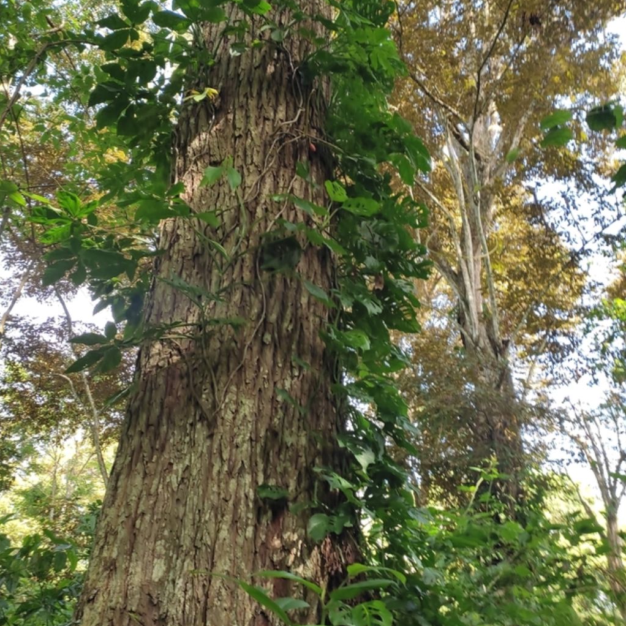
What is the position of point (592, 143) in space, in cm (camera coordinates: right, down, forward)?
(393, -239, 763)

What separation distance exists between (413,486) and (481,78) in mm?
6780

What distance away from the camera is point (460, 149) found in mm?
7562

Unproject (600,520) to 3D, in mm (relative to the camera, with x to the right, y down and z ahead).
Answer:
(3175, 2286, 6126)

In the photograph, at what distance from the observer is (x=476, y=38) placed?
669 centimetres

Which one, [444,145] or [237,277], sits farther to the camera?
[444,145]

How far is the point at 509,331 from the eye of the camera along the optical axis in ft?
24.7

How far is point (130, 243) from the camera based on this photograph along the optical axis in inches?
45.8

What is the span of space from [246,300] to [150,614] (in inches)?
23.3

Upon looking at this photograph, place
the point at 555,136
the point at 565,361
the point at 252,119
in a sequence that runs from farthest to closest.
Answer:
the point at 565,361 → the point at 252,119 → the point at 555,136

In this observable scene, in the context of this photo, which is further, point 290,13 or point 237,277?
point 290,13

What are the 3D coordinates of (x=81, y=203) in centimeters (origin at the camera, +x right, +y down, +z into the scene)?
(-52, -25, 119)

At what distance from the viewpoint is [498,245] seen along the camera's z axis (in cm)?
812

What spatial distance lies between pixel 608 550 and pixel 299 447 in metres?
0.91

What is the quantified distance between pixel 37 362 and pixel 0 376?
514 millimetres

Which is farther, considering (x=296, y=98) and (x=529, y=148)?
(x=529, y=148)

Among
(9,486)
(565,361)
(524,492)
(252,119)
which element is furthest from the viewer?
(565,361)

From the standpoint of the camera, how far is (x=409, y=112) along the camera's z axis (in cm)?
696

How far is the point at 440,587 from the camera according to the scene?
1.13m

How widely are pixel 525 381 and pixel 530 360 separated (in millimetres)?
1244

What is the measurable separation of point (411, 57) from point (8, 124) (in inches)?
195

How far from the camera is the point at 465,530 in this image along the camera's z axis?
1.73m

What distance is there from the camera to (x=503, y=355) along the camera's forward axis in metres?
6.37
